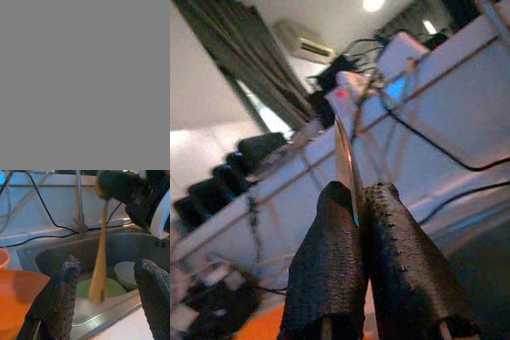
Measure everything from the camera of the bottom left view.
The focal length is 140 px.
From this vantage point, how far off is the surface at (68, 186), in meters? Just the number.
0.574
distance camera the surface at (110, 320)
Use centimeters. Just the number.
18.7
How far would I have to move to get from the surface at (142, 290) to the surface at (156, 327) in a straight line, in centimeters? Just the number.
2.3
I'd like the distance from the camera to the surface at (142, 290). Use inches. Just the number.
3.3
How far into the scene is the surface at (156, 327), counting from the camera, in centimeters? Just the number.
6.6
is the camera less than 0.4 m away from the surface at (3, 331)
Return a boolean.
true
